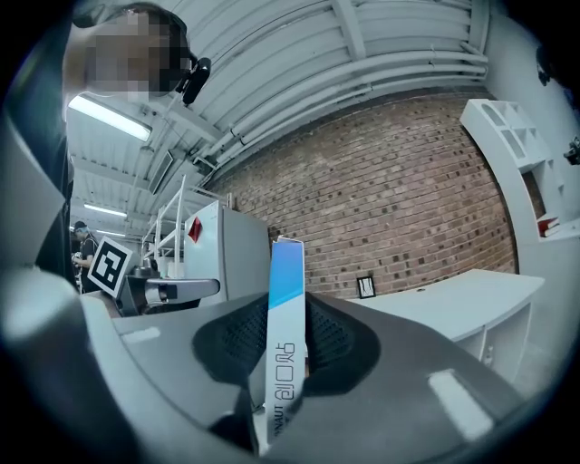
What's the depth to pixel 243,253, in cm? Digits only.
93.2
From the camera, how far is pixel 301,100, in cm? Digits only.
119.8
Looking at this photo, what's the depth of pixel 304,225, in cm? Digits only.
118.2
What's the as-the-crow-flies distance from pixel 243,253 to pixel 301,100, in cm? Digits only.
167.6
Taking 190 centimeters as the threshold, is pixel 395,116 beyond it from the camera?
nope
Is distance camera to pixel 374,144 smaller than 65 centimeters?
nope
